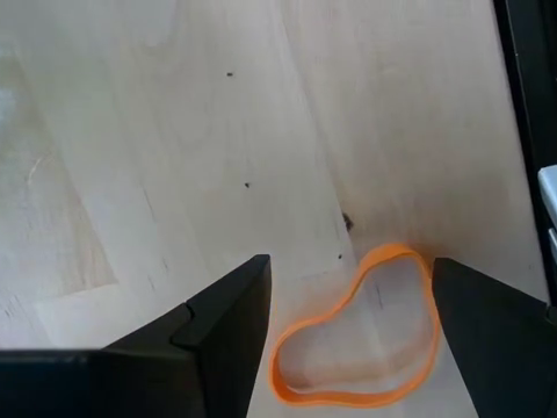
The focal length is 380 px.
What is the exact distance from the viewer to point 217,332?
0.218ft

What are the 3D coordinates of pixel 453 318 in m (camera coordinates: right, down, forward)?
(0.043, 0.027, 0.088)

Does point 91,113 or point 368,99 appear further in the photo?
point 91,113

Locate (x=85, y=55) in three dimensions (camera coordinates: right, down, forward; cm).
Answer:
(-5.2, -4.2, 10.7)

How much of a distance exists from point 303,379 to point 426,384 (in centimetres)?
3.9

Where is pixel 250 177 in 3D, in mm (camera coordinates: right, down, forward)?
(-7, -9, 104)

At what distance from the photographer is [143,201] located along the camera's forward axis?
0.118 meters

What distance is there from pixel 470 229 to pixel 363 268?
1.17 inches

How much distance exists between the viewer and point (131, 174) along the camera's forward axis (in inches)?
4.57

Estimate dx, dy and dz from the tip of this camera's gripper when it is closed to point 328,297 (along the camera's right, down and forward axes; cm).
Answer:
(-0.7, 0.6, 0.2)

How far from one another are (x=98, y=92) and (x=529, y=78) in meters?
0.110

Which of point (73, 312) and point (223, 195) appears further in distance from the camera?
point (73, 312)

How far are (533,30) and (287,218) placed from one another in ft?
0.237

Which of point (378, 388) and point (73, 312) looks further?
point (73, 312)

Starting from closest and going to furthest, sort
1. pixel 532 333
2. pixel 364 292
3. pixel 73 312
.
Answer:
pixel 532 333
pixel 364 292
pixel 73 312

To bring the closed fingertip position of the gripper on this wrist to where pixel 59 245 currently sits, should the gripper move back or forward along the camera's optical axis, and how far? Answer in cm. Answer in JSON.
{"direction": "forward", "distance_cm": 2.9}

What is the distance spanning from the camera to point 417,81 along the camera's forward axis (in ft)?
0.270

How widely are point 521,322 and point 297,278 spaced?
6.1cm

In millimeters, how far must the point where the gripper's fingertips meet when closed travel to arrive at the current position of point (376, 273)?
8

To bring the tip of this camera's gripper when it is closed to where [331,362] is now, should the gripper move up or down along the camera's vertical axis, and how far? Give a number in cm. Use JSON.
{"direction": "down", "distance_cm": 2.9}

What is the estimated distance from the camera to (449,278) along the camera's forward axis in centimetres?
9.0

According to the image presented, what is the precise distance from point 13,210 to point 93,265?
1.28 inches

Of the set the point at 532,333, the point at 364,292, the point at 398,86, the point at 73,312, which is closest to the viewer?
the point at 532,333

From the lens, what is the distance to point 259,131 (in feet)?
0.323

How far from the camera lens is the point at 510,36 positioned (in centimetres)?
7.5

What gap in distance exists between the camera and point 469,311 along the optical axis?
0.080m

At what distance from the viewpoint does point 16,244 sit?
0.143 metres
